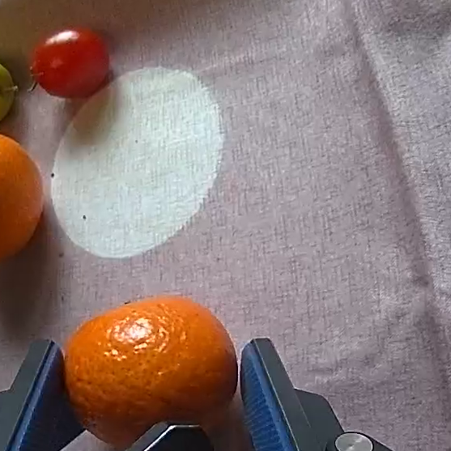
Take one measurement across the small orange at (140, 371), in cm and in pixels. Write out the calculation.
Actual span ≈ 4.0 cm
Edge pixels: (66, 391), (234, 347)
Apparent span = √((234 - 66)² + (391 - 347)²) = 174 px
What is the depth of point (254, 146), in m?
0.149
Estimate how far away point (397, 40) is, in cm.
11.4
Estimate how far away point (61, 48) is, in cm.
17.1
